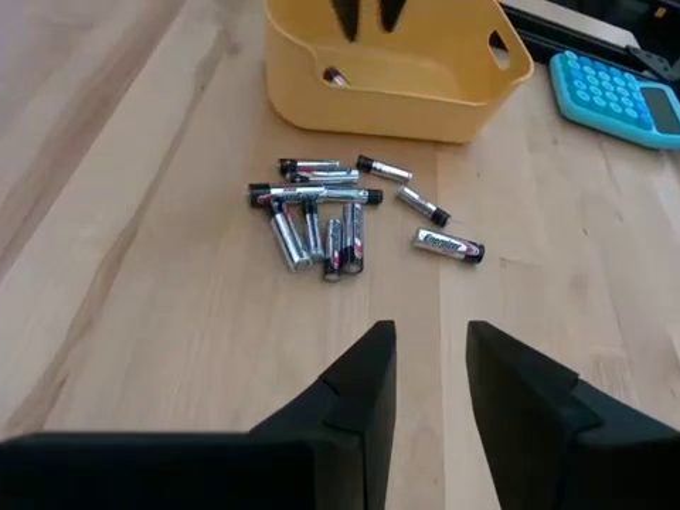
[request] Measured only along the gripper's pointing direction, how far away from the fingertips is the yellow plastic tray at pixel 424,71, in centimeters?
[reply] 38.5 centimeters
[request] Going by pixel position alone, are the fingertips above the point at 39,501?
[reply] yes
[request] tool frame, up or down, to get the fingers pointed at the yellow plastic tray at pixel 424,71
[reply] up
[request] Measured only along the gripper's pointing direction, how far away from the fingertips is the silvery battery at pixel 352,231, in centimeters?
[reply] 19.0 centimeters
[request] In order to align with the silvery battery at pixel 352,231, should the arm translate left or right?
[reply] left
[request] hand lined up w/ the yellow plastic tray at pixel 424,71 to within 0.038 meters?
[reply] no
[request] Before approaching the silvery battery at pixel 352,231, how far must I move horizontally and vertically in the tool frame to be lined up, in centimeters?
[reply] left 3.4 centimeters, down 3.5 centimeters
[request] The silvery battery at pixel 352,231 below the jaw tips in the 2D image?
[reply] no
